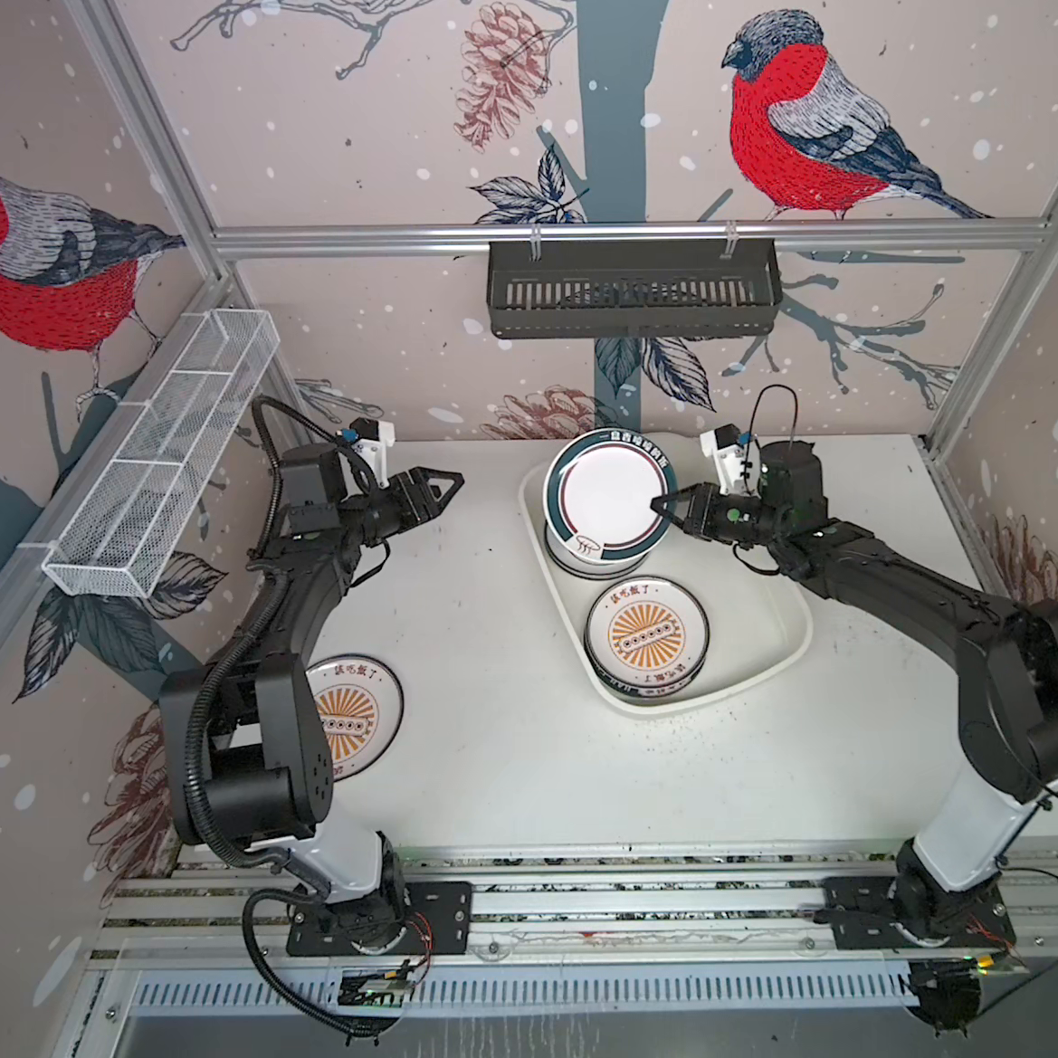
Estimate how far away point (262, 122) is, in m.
0.852
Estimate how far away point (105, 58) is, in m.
0.758
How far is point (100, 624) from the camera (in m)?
0.766
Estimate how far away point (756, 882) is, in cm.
78.0
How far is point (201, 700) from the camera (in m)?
0.431
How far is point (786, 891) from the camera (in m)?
0.781
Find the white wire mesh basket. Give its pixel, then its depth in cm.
(163, 441), 81.2 cm
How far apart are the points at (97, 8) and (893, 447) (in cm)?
129.0
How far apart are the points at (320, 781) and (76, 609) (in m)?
0.449
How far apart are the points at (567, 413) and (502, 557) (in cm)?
31.5
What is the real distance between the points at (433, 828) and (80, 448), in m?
0.600
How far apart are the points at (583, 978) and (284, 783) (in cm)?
46.1
